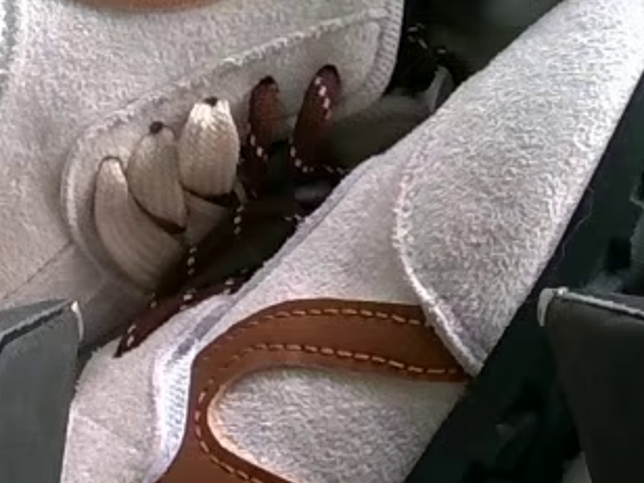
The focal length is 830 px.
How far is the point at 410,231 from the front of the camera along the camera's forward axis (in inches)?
4.70

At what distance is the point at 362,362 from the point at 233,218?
5.2 centimetres

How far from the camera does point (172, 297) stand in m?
0.149

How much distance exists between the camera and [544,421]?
0.109m

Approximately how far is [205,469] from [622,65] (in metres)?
0.083

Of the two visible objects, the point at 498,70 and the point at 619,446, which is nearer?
the point at 619,446

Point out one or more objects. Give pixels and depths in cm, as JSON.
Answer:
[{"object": "shoes", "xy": [218, 210], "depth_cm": 15.4}]

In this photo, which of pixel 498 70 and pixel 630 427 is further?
pixel 498 70

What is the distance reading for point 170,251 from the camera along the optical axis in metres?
0.158

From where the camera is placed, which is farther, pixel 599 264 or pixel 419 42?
pixel 419 42

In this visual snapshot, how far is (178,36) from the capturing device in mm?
140

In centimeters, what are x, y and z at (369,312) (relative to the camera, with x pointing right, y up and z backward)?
(0.6, -1.0, -11.7)

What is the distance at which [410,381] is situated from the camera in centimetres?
11.3

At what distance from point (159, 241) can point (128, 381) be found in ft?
0.120

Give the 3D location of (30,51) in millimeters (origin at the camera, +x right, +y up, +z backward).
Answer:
(-48, 31, -135)

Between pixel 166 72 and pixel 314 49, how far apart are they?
1.01 inches

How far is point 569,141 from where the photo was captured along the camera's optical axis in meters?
0.119

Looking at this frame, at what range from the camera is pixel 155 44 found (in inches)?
5.47
